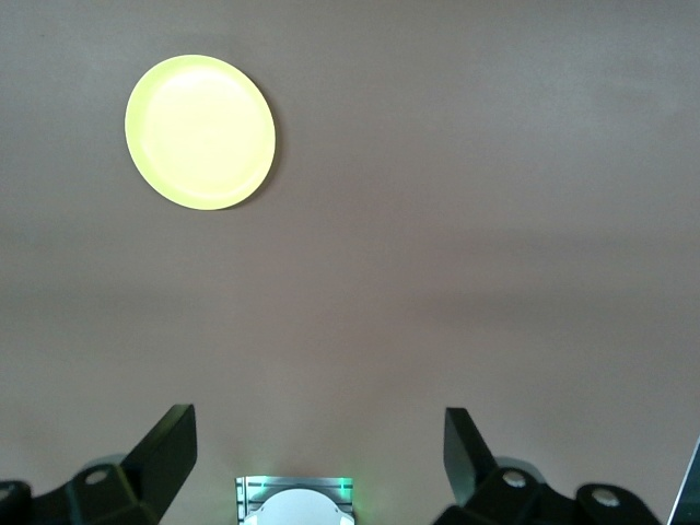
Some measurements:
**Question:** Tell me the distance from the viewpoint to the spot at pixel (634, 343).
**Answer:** I'd say 648 mm.

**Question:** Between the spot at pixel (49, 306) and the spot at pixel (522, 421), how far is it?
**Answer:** My estimate is 745 mm.

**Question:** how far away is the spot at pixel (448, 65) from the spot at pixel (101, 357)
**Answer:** I'd say 641 mm.

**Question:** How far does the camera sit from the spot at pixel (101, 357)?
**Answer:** Approximately 632 mm.

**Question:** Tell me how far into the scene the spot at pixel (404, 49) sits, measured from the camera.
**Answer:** Maybe 516 mm.

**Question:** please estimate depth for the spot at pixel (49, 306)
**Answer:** Roughly 606 mm from the viewpoint.

